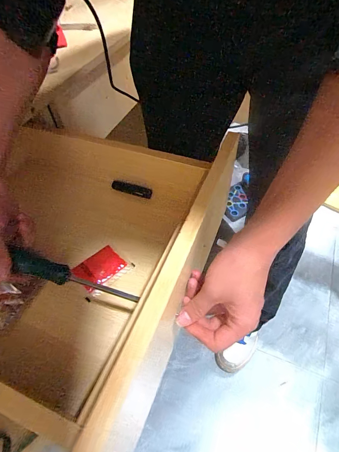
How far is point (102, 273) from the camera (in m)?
0.38
